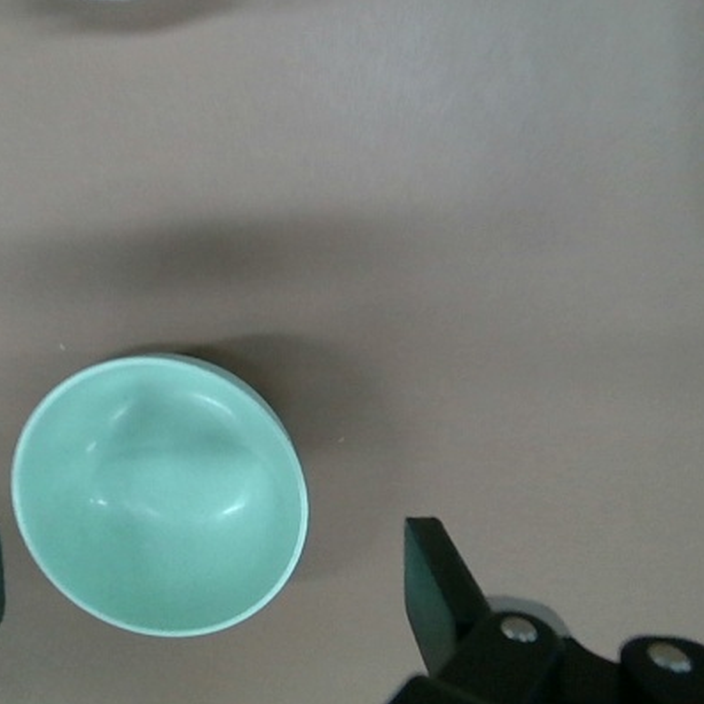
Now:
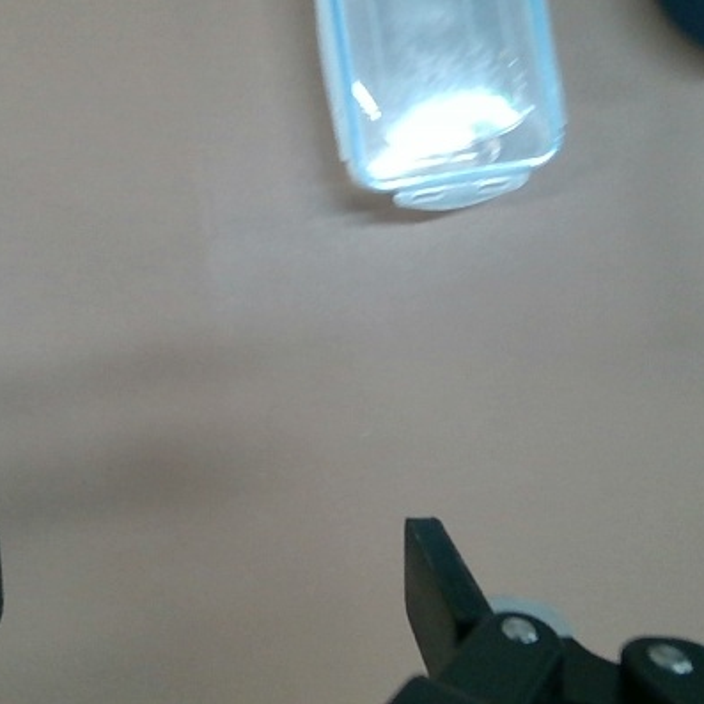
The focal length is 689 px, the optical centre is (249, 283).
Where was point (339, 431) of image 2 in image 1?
[24, 341]
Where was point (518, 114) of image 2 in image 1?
out of view
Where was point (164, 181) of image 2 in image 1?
out of view
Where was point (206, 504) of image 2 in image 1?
out of view
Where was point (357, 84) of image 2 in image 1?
out of view
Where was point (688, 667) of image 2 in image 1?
on the gripper
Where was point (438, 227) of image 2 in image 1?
[162, 41]
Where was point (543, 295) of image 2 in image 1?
[320, 154]
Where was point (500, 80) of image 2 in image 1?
out of view
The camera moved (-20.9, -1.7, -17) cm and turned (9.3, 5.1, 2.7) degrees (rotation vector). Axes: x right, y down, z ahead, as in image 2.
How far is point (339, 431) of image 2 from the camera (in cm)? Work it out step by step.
Match in image 1: (24, 341)
Lens distortion: small
Corrected for the turn = (24, 341) rotated by (-9.3, -5.1, -2.7) degrees = (-48, 473)
Shift in x = -48 − 339 = -387 px
Pixels from centre = -48 − 249 = -297 px
Depth = (focal length × move right − pixels from centre × move ahead) ÷ shift = (689 × (-20.9) − (-297) × (-17)) ÷ (-387) = (-14400.1 − 5049) ÷ (-387) = -19449.1 ÷ (-387) = 50.3 cm
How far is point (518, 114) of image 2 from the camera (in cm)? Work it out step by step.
Match in image 1: out of view, so can't triangulate
Depth by eye ≈ 43.7 cm
